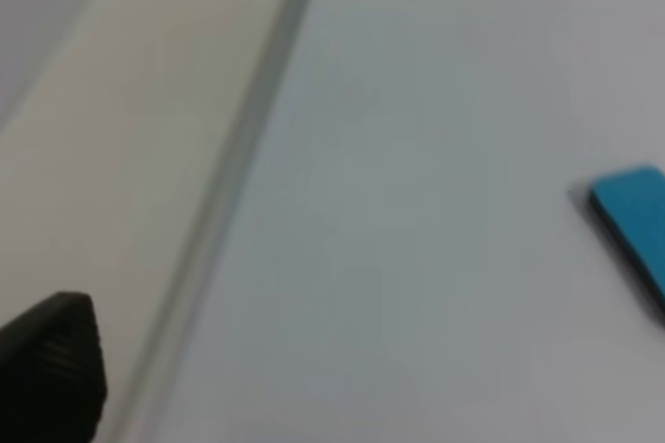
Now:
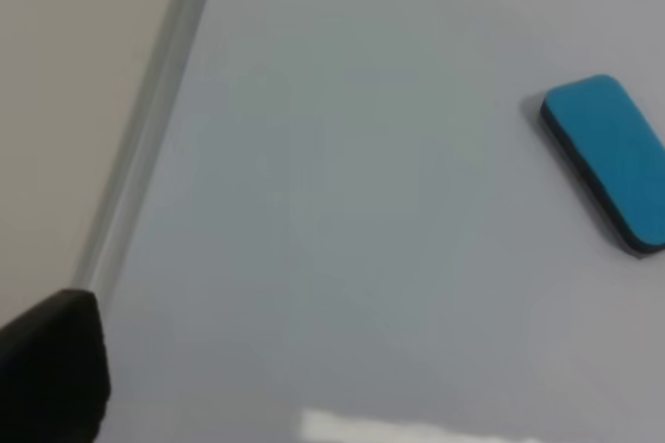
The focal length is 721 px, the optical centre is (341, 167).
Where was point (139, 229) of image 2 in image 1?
[208, 296]
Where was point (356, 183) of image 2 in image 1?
[408, 257]
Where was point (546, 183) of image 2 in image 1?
[589, 260]
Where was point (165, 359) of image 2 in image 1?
[231, 420]
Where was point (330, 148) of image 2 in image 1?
[383, 222]
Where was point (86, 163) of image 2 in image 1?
[161, 234]
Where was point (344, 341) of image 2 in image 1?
[397, 408]
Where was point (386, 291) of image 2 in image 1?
[436, 361]
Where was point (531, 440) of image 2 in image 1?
out of view
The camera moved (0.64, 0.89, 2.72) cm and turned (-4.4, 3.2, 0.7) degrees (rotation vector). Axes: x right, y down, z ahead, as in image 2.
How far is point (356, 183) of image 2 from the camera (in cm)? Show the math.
Same point in image 1: (408, 257)
Lens distortion: small
Corrected for the turn = (408, 257) rotated by (4.4, -3.2, -0.7) degrees = (368, 200)
Parallax in y = 200 − 183 = 17 px
Pixels from centre = 200 − 167 = 33 px
Depth = (focal length × move down − pixels from centre × move ahead) ÷ parallax = (721 × 0.89 − 33 × 2.72) ÷ 17 = (641.69 − 89.76) ÷ 17 = 551.93 ÷ 17 = 32.5 cm
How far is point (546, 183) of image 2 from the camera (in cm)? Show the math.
Same point in image 1: (589, 260)
Lens distortion: small
Corrected for the turn = (589, 260) rotated by (4.4, -3.2, -0.7) degrees = (544, 200)
Parallax in y = 200 − 183 = 17 px
Pixels from centre = 200 − 167 = 33 px
Depth = (focal length × move down − pixels from centre × move ahead) ÷ parallax = (721 × 0.89 − 33 × 2.72) ÷ 17 = (641.69 − 89.76) ÷ 17 = 551.93 ÷ 17 = 32.5 cm
